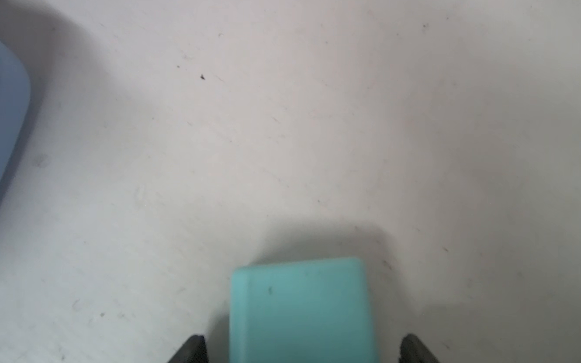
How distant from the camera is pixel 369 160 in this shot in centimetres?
11.9

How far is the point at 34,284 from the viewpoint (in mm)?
100

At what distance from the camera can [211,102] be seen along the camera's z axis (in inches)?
4.67

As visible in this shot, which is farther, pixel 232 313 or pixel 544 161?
pixel 544 161

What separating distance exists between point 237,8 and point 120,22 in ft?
0.156

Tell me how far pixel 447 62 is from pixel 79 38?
0.157 m

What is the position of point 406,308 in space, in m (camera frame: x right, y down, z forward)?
(0.044, 0.044, 0.108)

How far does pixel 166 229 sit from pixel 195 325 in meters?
0.032

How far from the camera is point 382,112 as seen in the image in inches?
4.91

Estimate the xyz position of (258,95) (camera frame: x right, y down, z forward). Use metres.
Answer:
(-0.013, -0.033, 0.121)

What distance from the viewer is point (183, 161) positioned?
0.368 feet

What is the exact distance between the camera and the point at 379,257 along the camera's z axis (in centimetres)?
11.1

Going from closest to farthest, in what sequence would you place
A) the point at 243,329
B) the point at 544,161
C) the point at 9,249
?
the point at 243,329 → the point at 9,249 → the point at 544,161

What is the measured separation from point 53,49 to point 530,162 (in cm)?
20.2

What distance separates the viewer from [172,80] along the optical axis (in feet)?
0.392

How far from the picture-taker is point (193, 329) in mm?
101

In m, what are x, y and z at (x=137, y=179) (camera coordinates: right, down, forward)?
(-0.055, -0.001, 0.110)

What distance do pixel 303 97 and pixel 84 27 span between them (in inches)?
3.60

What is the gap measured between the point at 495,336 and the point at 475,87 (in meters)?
0.099

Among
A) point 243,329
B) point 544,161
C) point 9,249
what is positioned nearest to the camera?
point 243,329

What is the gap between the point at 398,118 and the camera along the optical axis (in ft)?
0.410

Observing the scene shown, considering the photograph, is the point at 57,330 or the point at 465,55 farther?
the point at 465,55

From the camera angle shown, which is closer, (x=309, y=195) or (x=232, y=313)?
(x=232, y=313)
